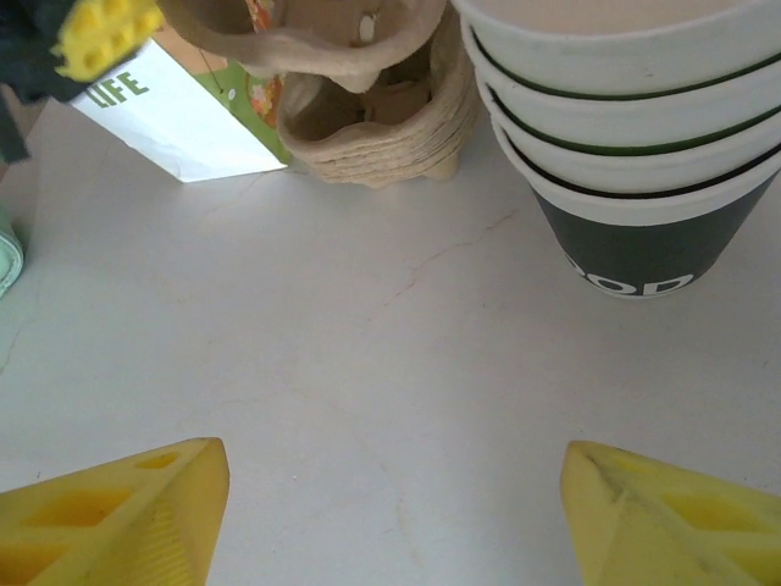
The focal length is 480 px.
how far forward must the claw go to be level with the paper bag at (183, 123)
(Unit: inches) Estimated 9.6in.
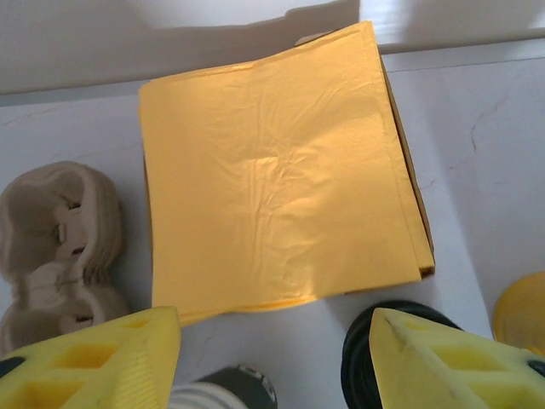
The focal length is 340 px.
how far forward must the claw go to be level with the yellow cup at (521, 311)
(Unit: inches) Estimated 4.2in.
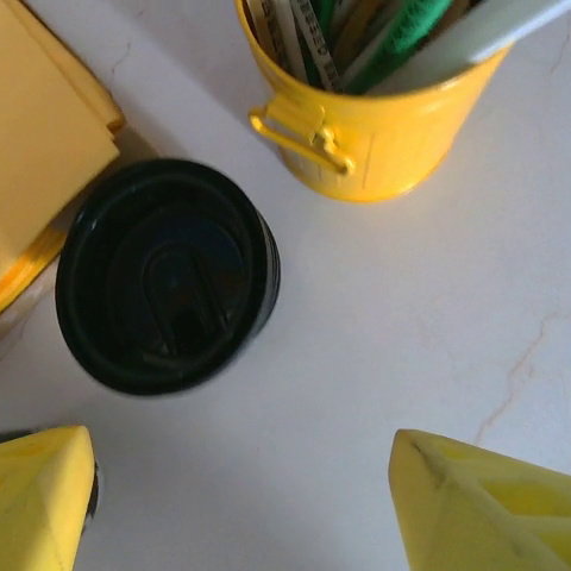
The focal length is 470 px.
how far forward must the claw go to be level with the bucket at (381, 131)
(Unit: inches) Estimated 3.6in.
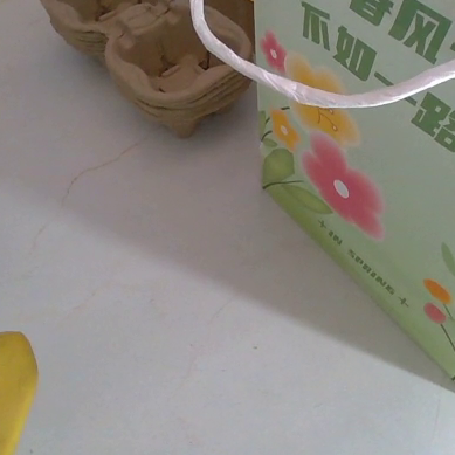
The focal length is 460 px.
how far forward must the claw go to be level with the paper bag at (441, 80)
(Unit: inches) Estimated 1.3in.
